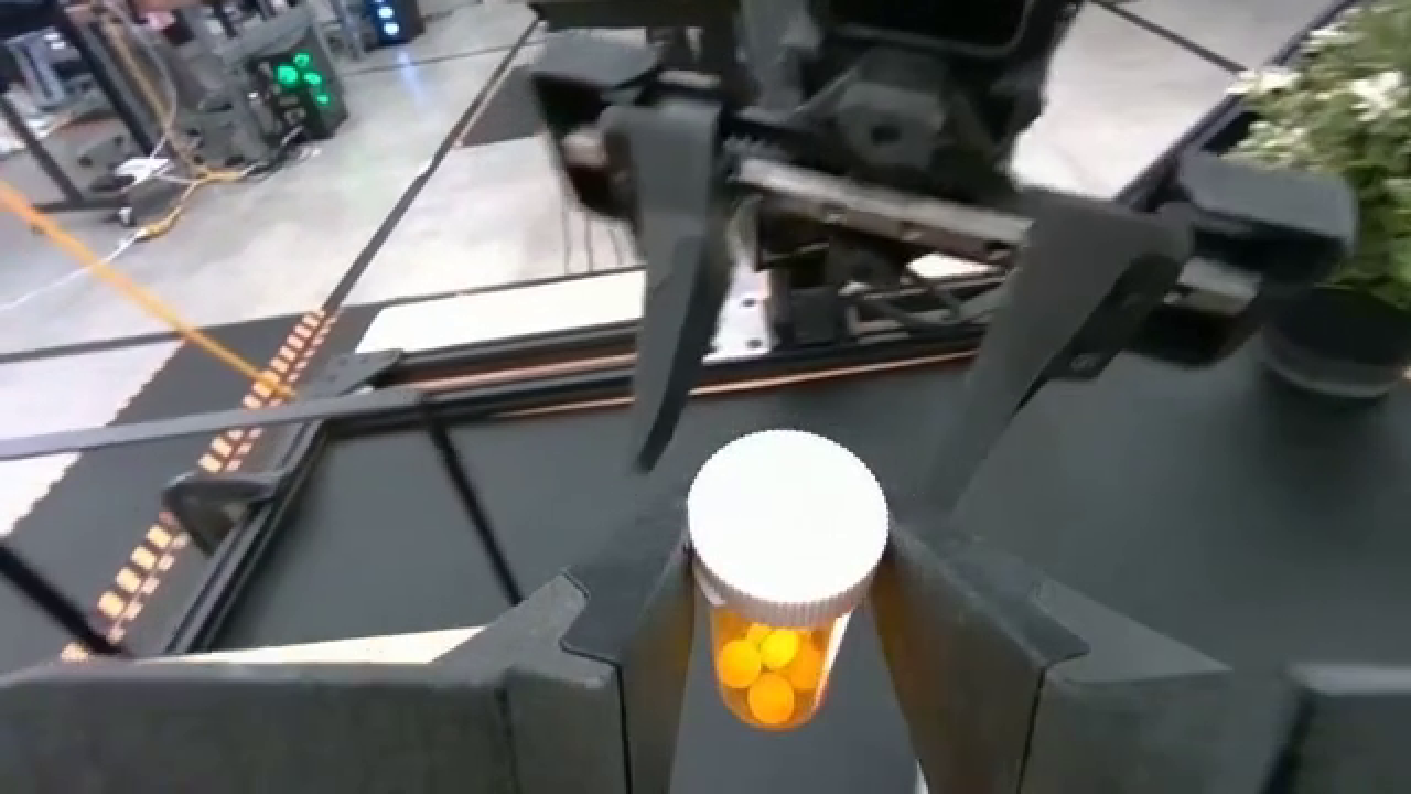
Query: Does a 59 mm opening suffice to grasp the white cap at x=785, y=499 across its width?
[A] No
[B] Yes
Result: [B] Yes
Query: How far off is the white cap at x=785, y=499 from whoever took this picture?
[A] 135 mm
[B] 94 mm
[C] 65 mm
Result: [B] 94 mm
